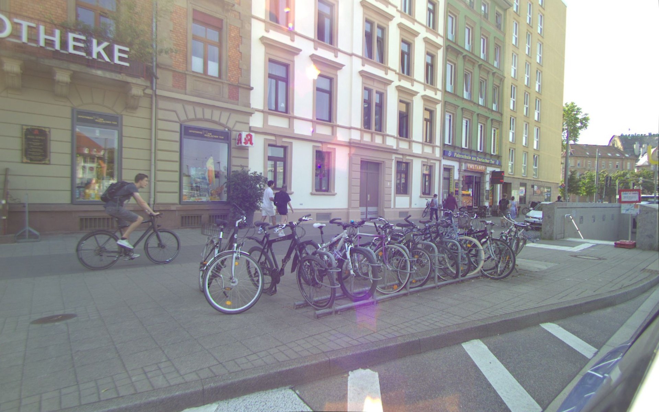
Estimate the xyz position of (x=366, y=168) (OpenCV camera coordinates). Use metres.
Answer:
(2.41, -1.94, 20.12)

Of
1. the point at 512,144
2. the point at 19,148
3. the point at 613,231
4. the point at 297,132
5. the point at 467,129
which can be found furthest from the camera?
the point at 512,144

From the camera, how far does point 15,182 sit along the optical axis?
9257 mm

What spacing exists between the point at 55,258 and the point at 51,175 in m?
4.27

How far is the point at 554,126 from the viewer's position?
36.1m

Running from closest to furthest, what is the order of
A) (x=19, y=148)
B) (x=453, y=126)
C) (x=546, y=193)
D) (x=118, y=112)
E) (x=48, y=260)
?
(x=48, y=260), (x=19, y=148), (x=118, y=112), (x=453, y=126), (x=546, y=193)

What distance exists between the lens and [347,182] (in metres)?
17.3

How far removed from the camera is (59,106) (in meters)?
9.81

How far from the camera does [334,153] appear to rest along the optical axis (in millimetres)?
16673

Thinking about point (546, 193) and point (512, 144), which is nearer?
point (512, 144)

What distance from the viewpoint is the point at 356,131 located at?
56.9ft

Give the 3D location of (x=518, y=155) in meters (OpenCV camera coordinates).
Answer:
(17.17, -3.98, 30.27)

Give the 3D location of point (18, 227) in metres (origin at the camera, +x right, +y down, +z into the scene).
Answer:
(-8.43, 0.66, 9.36)

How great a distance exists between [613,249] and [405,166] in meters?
11.9

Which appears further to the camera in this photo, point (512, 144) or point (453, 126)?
point (512, 144)

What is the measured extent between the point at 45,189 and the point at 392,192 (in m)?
15.5

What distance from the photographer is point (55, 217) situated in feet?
32.3

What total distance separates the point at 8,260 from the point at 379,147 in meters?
15.3

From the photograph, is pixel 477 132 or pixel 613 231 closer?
pixel 613 231

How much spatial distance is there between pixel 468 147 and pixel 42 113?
23702mm

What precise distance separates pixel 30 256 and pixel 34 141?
4293 mm

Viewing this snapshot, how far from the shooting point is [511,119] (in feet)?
104

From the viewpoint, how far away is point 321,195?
1625 centimetres
